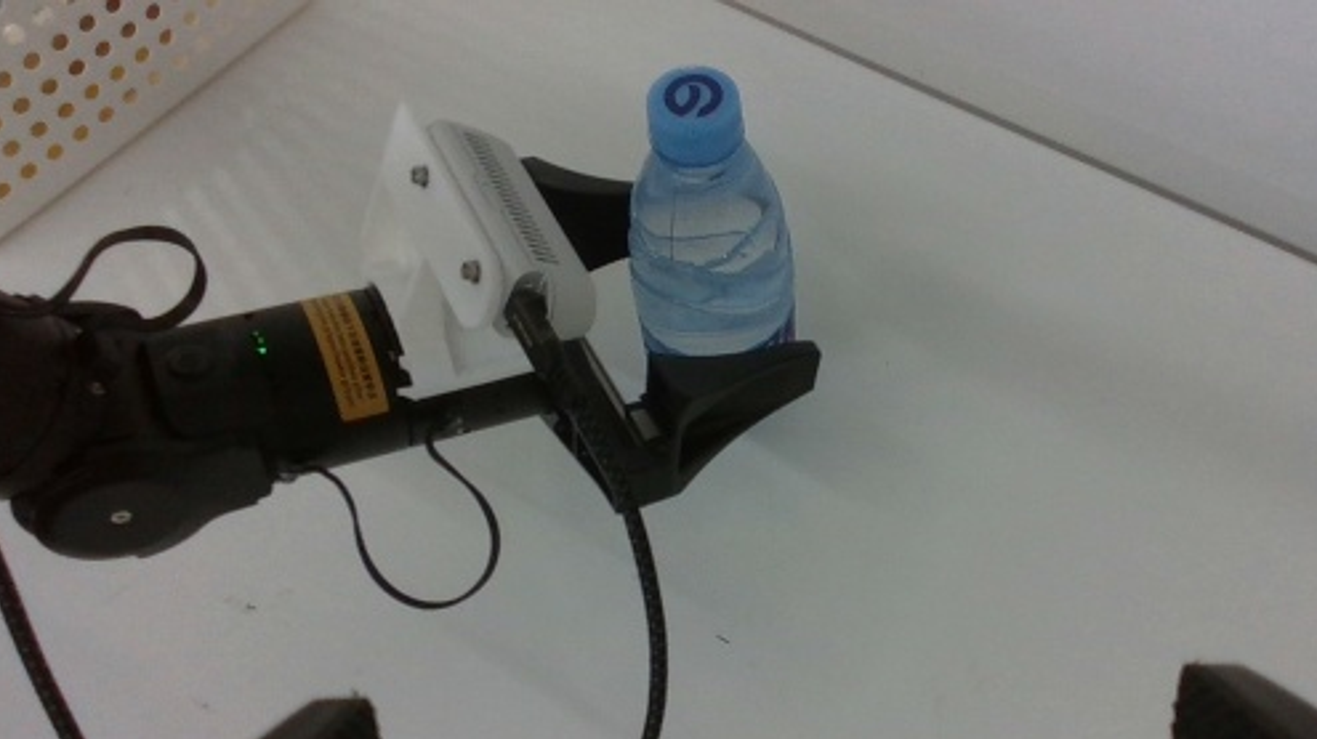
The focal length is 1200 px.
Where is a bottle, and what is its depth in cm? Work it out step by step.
Position in the image: (714, 253)
Edges: (630, 218), (781, 204)
Size in pixels = √((781 - 630)² + (218 - 204)²) = 152 px
Physical size ≈ 5.7 cm
Distance from the camera = focal length · physical size / size in pixels = 1200 · 5.7 / 152 = 45.0 cm
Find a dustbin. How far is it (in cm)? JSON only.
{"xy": [67, 78], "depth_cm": 58.8}
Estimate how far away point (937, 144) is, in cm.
60.1
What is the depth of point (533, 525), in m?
0.501
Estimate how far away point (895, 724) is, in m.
0.460
